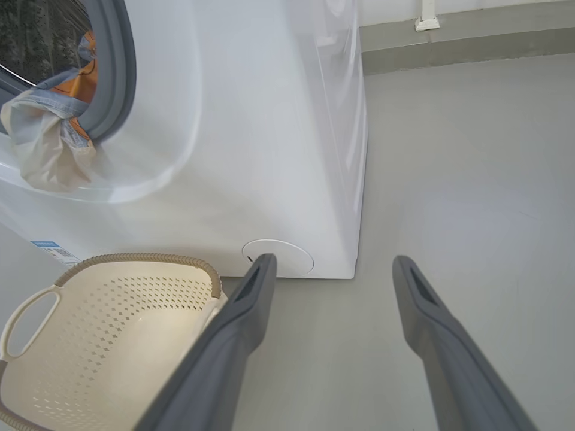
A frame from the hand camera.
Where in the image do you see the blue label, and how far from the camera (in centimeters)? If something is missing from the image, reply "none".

(52, 248), 57 cm

